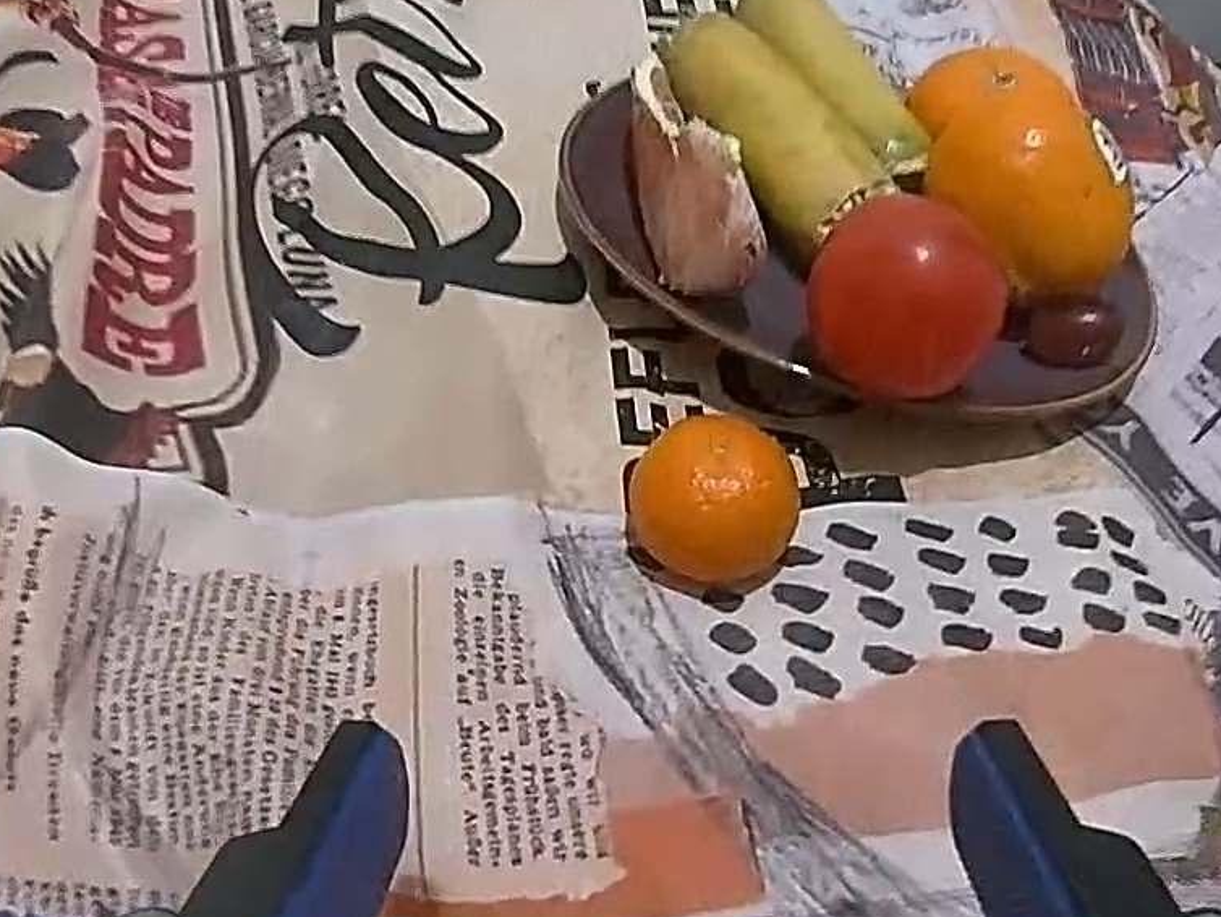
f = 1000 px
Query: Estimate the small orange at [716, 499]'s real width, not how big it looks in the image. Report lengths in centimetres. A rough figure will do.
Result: 4 cm
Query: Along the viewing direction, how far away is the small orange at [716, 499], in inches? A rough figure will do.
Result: 8 in
